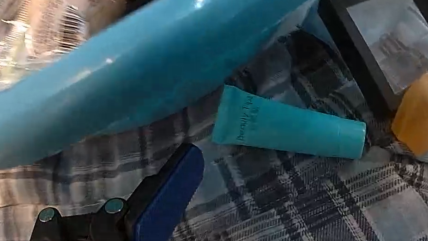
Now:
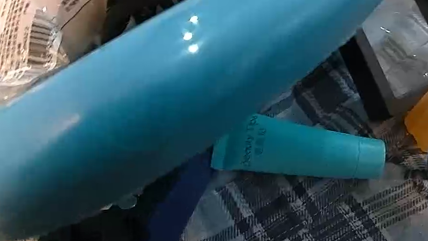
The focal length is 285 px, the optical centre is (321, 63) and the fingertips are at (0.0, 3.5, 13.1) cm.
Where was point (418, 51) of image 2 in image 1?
[416, 43]
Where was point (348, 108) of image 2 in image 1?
[340, 94]
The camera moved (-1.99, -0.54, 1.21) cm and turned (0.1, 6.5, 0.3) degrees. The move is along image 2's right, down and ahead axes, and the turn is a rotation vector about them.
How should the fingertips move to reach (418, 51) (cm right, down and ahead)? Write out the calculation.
Match in image 1: (416, 43)
Lens distortion: small
Corrected for the turn = (416, 43) rotated by (-0.1, -6.5, -0.3) degrees = (381, 44)
Parallax in x = 381 - 418 = -37 px
Pixels from centre = 381 - 321 = 60 px
Depth = (focal length * move right - pixels from centre * move ahead) / parallax = (285 * (-1.99) - 60 * 1.21) / (-37) = (-567.15 - 72.6) / (-37) = -639.75 / (-37) = 17.3 cm
Right of the camera ~ 6.2 cm
Down from the camera ~ -0.7 cm
Offset = (right, down, depth) - fingertips = (6.2, -0.7, 17.3) - (0.0, 3.5, 13.1) = (6.2, -4.2, 4.2) cm
If I closed now, would that point be between the fingertips? no
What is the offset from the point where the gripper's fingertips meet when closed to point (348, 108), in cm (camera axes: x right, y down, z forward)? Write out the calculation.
Match in image 1: (340, 94)
Lens distortion: small
Corrected for the turn = (340, 94) rotated by (-0.1, -6.5, -0.3) degrees = (308, 94)
Parallax in x = 308 - 348 = -40 px
Pixels from centre = 308 - 321 = -13 px
Depth = (focal length * move right - pixels from centre * move ahead) / parallax = (285 * (-1.99) - (-13) * 1.21) / (-40) = (-567.15 - (-15.73)) / (-40) = -551.42 / (-40) = 13.8 cm
Right of the camera = (x - centre x) * depth / focal length = (348 - 321) * 13.8 / 285 = 1.3 cm
Down from the camera = (y - centre y) * depth / focal length = (108 - 63) * 13.8 / 285 = 2.2 cm
Offset = (right, down, depth) - fingertips = (1.3, 2.2, 13.8) - (0.0, 3.5, 13.1) = (1.3, -1.3, 0.7) cm
If I closed now, would that point be between the fingertips? maybe
